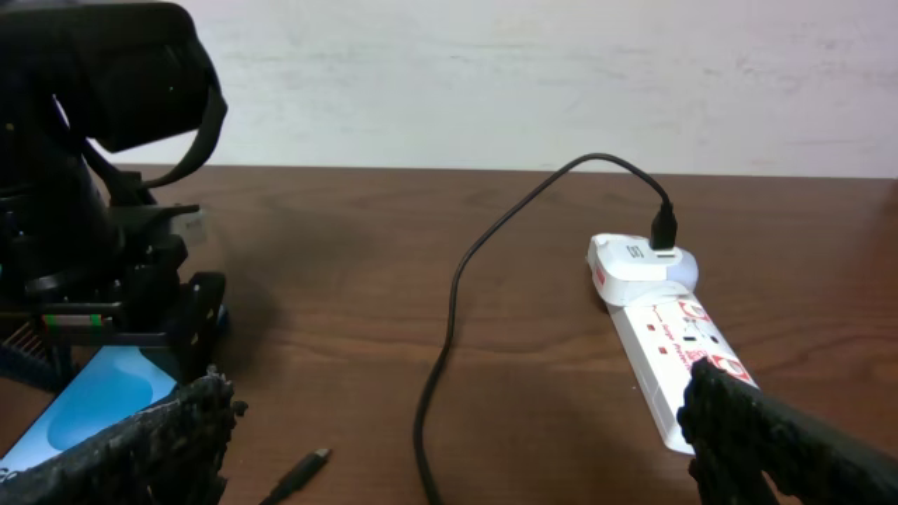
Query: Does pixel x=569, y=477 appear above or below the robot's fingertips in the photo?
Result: below
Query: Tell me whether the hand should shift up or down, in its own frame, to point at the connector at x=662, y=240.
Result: down
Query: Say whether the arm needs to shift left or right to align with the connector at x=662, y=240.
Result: right
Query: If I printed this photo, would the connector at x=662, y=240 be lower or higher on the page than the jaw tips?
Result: higher
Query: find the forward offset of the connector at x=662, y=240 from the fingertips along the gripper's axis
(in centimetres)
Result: 23.0cm
